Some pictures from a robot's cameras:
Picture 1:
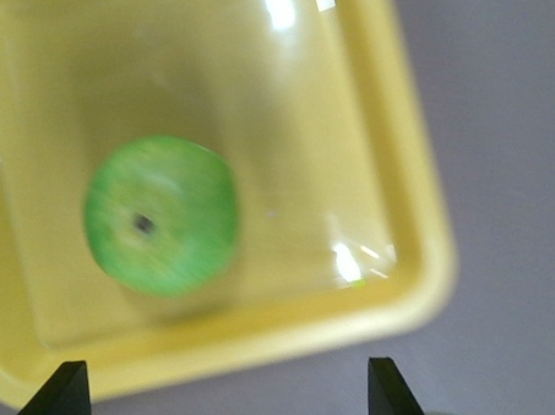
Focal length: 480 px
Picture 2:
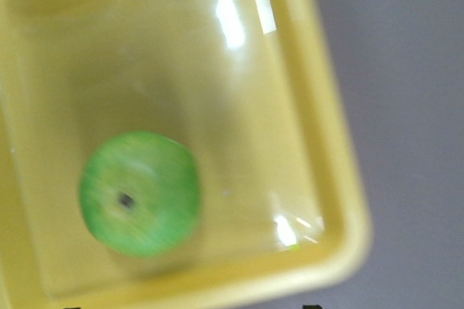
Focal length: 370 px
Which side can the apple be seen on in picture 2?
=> left
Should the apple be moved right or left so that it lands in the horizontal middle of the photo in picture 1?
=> right
